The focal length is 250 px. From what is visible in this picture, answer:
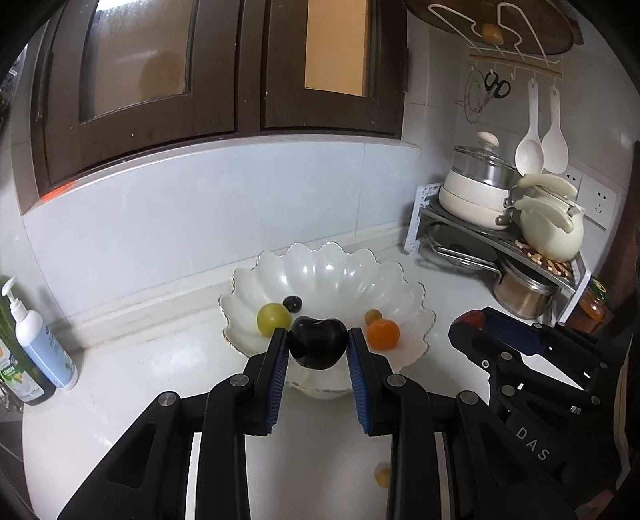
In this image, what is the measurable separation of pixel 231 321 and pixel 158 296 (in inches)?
6.09

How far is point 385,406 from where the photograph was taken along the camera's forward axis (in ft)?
0.22

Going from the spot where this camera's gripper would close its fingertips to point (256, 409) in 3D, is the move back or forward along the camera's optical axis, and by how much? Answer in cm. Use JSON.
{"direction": "back", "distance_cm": 6.5}

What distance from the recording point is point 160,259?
314mm

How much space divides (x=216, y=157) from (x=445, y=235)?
1.878ft

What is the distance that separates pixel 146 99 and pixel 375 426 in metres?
0.45

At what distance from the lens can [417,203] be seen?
472 millimetres

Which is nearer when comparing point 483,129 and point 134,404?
point 134,404

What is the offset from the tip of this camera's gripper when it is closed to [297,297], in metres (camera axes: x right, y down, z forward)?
(-0.031, 0.006, 0.243)

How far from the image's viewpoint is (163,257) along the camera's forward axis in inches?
12.40

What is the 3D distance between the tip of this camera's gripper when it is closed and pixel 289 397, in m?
0.18

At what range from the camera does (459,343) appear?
0.13 meters

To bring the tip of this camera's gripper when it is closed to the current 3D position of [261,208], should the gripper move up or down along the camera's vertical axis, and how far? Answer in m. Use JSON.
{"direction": "up", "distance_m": 0.133}

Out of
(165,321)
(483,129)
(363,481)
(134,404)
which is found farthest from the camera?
(483,129)

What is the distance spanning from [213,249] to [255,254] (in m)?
0.07

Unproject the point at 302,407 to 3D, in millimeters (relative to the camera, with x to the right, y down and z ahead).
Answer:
(-18, 160, 256)

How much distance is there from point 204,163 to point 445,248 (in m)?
0.45

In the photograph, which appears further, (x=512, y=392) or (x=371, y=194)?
(x=371, y=194)

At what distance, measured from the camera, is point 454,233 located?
577 millimetres

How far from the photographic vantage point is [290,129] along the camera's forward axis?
0.39 meters

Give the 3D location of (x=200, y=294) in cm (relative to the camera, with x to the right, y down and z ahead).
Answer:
(-19.0, 3.8, 36.6)

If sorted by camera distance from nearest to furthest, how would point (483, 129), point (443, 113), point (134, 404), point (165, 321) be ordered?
point (134, 404) → point (165, 321) → point (483, 129) → point (443, 113)

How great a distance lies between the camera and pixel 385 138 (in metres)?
0.50

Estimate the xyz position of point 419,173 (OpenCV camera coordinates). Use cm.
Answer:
(24.8, -23.9, 52.9)

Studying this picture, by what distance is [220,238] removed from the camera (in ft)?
1.17

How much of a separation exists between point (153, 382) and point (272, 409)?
29.9 cm

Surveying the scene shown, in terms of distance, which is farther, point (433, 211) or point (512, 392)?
point (433, 211)
